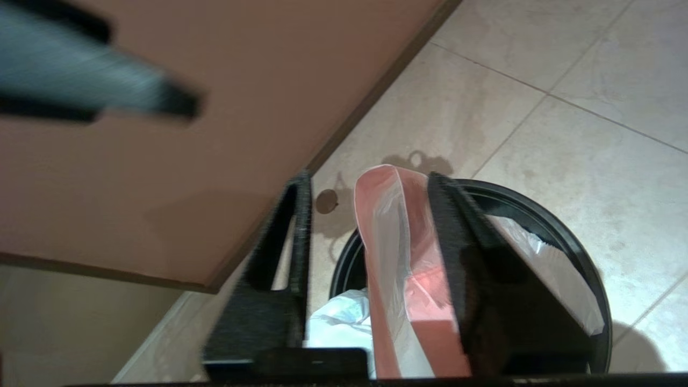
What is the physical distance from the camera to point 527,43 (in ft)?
2.15

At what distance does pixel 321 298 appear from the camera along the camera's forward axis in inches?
28.41

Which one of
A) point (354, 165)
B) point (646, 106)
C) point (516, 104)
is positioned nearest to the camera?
point (646, 106)

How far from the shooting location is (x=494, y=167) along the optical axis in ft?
2.00

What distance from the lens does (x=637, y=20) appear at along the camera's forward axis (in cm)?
56.1

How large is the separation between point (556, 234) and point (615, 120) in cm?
37.2

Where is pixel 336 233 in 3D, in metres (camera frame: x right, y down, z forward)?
(-0.015, 0.080, 0.761)

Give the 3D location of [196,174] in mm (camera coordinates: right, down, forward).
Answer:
(-290, -43, 688)

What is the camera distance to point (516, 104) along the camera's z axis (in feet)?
2.06

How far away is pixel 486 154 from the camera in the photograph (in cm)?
62.8

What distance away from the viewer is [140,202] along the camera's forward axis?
64.8 centimetres

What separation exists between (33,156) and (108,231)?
0.592 feet

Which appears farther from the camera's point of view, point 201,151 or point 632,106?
point 201,151

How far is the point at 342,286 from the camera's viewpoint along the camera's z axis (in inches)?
16.02

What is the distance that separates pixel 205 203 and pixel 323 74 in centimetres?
36.9

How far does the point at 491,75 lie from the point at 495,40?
85 mm

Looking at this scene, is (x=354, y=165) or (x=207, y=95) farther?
(x=354, y=165)

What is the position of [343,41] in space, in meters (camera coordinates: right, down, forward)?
(0.000, -0.316, 0.706)

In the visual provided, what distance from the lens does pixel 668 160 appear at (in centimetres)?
47.4

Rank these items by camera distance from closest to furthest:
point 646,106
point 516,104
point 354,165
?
point 646,106 < point 516,104 < point 354,165

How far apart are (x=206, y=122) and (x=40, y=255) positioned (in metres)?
0.35

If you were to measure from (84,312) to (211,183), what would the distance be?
16.24 inches
